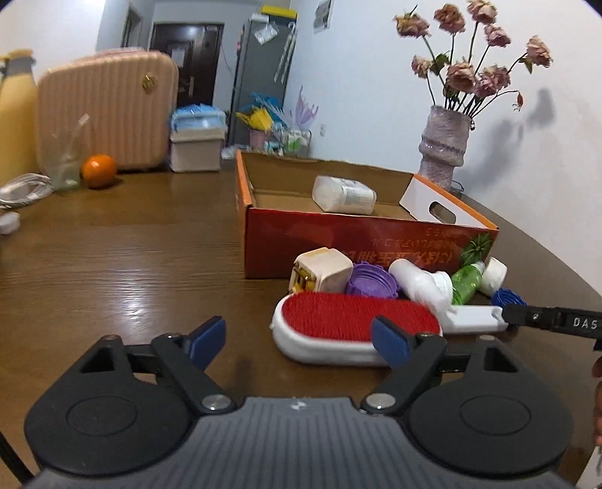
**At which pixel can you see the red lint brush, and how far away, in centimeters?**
(x=350, y=327), 18.0 cm

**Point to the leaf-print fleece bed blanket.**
not in view

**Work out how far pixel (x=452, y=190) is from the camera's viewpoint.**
79.0 cm

